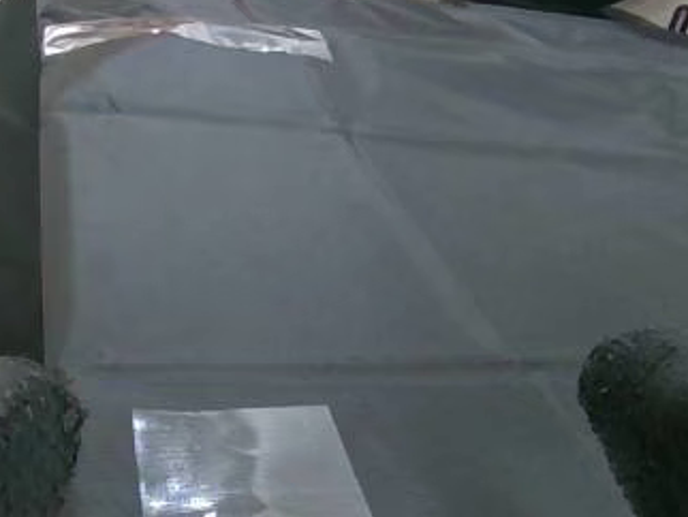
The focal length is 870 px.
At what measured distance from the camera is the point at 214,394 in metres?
0.24

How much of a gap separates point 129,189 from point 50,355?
112 millimetres

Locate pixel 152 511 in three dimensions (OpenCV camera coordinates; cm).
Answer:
(-4.4, 5.9, 19.6)

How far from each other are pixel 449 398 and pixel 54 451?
181mm

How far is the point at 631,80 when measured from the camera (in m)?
0.66

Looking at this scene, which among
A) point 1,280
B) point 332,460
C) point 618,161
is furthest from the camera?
point 1,280

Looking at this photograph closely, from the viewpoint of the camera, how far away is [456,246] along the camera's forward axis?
35.2 centimetres

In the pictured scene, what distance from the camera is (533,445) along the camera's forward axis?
0.25m

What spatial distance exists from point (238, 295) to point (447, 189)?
0.15m

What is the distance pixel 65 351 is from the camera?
0.25 m

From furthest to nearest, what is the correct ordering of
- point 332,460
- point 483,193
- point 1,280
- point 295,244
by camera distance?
point 1,280
point 483,193
point 295,244
point 332,460

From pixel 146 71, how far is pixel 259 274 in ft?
0.68

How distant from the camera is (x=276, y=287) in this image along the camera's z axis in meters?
0.30

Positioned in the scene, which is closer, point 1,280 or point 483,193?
point 483,193

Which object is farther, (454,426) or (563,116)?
(563,116)

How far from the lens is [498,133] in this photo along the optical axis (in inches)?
19.09

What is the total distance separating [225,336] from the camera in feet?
0.87

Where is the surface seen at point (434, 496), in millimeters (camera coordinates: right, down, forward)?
(23, 61, 220)

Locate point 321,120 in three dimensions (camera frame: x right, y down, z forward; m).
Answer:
(-0.012, -0.069, 0.447)

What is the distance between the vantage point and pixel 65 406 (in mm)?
96

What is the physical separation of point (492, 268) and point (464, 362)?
72mm

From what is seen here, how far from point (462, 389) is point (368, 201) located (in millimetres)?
128

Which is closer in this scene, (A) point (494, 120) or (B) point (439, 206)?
(B) point (439, 206)
